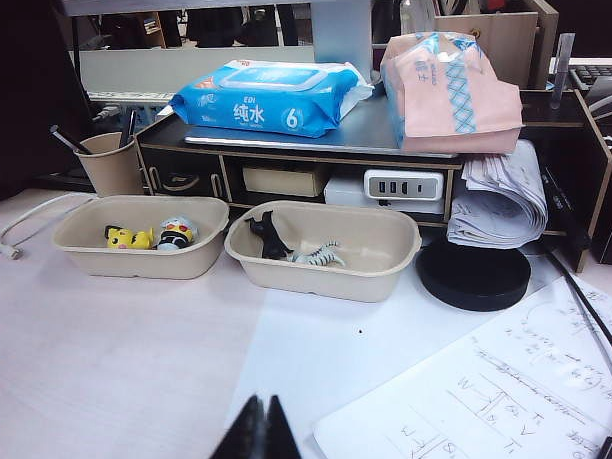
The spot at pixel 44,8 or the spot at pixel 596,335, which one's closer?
the spot at pixel 596,335
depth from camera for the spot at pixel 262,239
around 19.4 inches
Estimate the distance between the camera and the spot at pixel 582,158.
around 17.3 inches
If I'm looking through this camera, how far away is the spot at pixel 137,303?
around 18.2 inches
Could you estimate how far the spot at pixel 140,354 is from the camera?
around 15.9 inches
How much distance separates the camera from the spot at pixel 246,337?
around 16.1 inches
